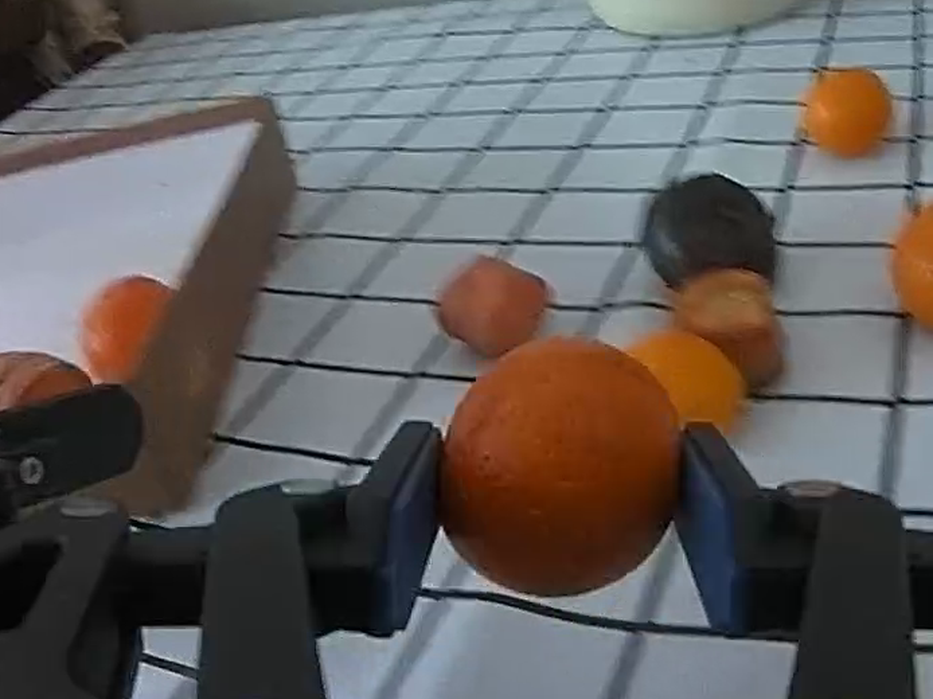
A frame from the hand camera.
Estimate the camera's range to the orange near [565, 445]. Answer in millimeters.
~120 mm.
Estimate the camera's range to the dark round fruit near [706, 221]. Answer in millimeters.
~303 mm.
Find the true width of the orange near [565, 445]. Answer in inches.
~1.2 in.
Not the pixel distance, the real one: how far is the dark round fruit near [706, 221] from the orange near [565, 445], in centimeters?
~18.9 cm.
